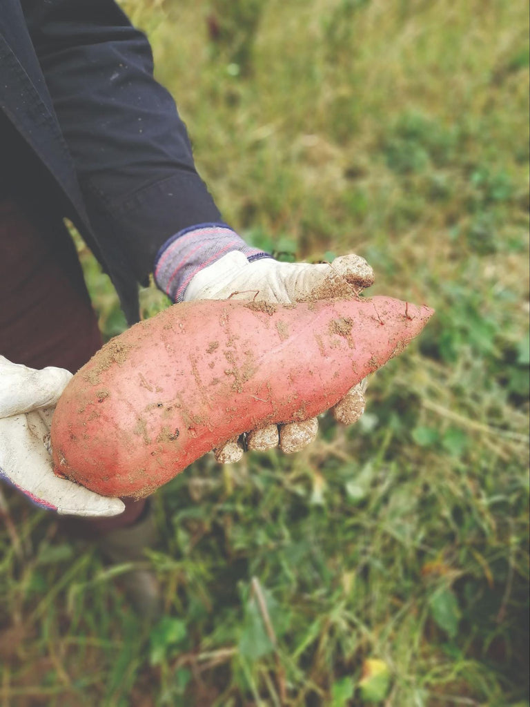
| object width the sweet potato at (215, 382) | 0.097 meters |
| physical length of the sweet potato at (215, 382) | 0.281 meters |
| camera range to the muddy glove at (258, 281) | 0.508 meters |
